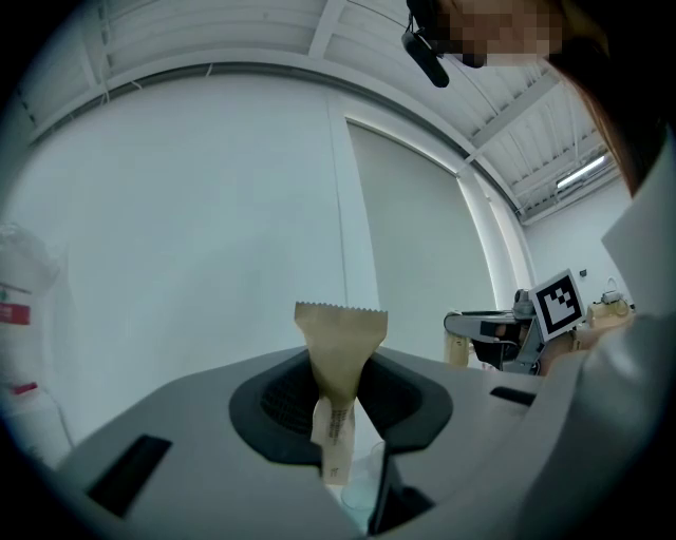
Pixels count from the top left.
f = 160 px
Of the spot at pixel <218, 342> and the tan paper strip near <341, 339>, the one sitting further away is the spot at pixel <218, 342>.
Of the spot at pixel <382, 157> and the spot at pixel <377, 223>, the one sitting further away is the spot at pixel <382, 157>.
Of the spot at pixel <461, 196> and the spot at pixel <318, 248>, the one sitting further away is the spot at pixel <461, 196>.
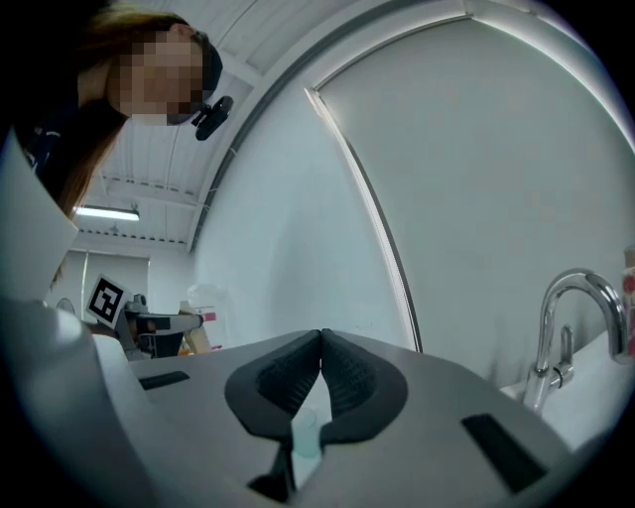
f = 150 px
Of the spot at pixel <282, 218> and the spot at pixel <393, 213>, the one sitting further away is the spot at pixel <282, 218>.
Of the spot at pixel <301, 206> and the spot at pixel <272, 229>, the one sitting further away is the spot at pixel <272, 229>.
Of the spot at pixel <251, 261> and the spot at pixel <429, 213>, the one sitting further away is the spot at pixel <251, 261>.
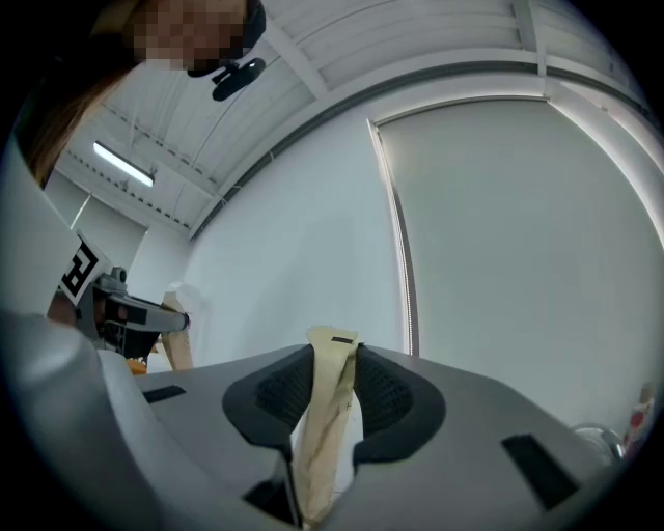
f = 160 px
Of the spot at pixel <216, 148> and the spot at pixel <273, 225>, the one sitting further away is the spot at pixel <216, 148>.
Of the spot at pixel <342, 389> and the spot at pixel <257, 295>, the one sitting further away is the spot at pixel <257, 295>.
Of the spot at pixel <303, 149> and the spot at pixel <213, 235>, the one sitting further away is the spot at pixel <213, 235>.
